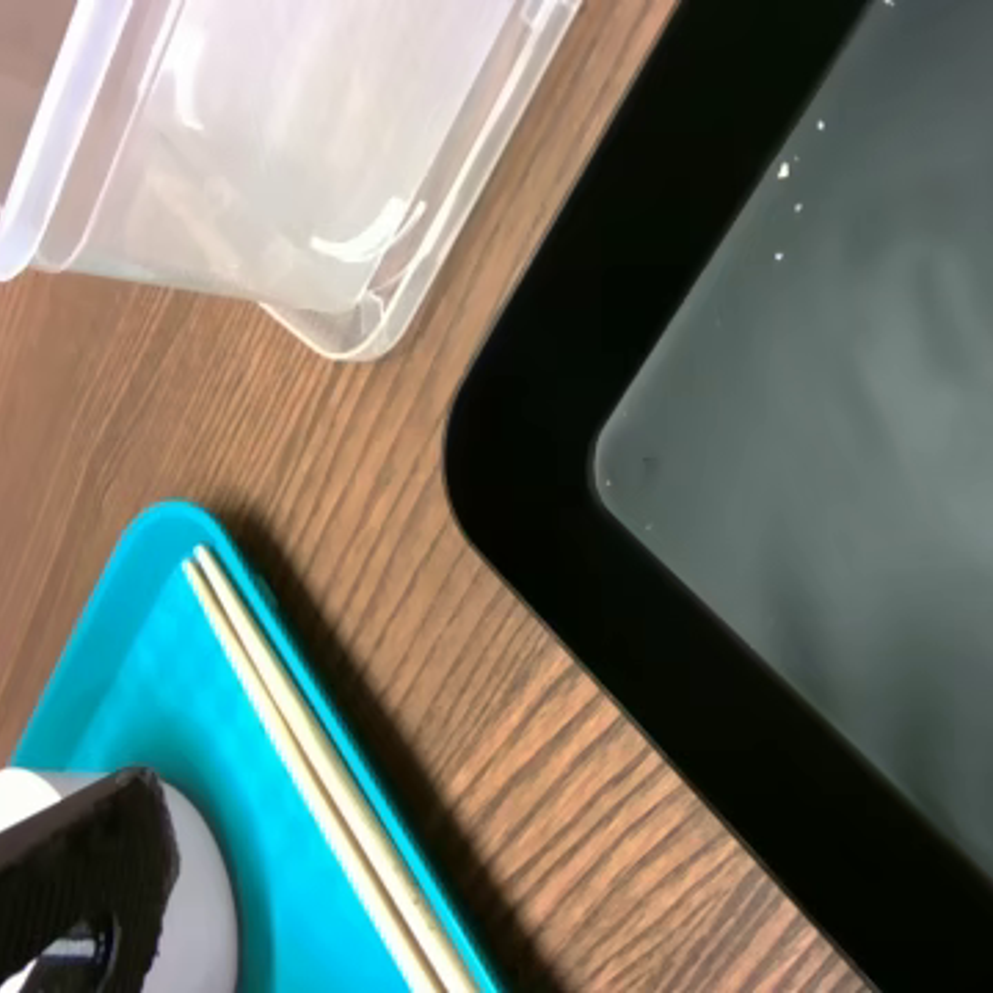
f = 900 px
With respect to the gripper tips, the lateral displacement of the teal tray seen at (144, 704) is 16.8 cm left.
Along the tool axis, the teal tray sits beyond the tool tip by 19.6 cm.
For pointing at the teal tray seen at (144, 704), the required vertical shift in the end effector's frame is down.
